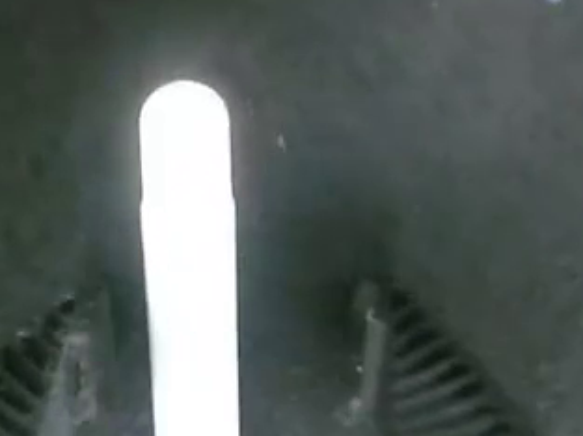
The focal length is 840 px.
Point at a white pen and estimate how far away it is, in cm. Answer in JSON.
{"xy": [190, 250], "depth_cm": 12.3}
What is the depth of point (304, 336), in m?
0.13
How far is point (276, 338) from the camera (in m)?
0.13
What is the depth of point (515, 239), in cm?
12.1
